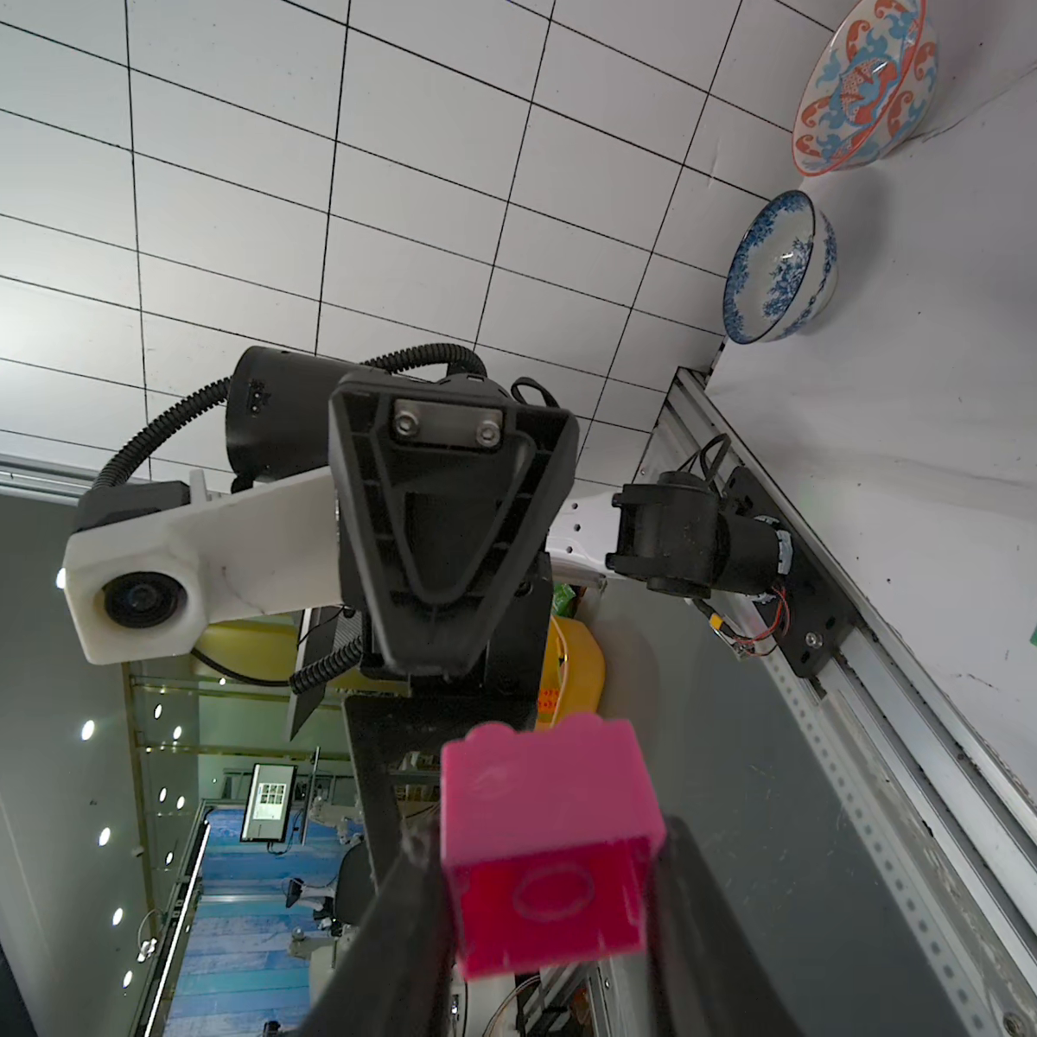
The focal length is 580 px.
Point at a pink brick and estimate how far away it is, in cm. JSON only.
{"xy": [543, 863], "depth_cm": 7.6}
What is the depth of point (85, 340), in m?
0.652
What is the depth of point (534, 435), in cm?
15.4
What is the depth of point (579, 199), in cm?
61.8
